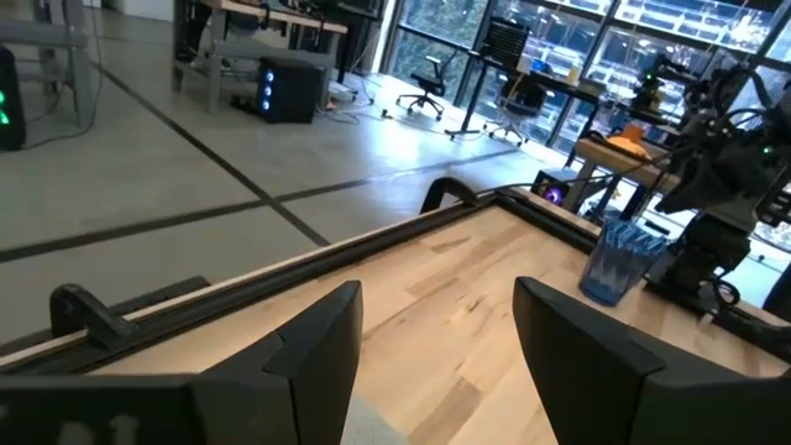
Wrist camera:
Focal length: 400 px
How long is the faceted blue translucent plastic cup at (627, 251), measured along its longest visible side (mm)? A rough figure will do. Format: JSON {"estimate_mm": 133}
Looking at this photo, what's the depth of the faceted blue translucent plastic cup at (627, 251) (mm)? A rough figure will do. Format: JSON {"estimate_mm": 589}
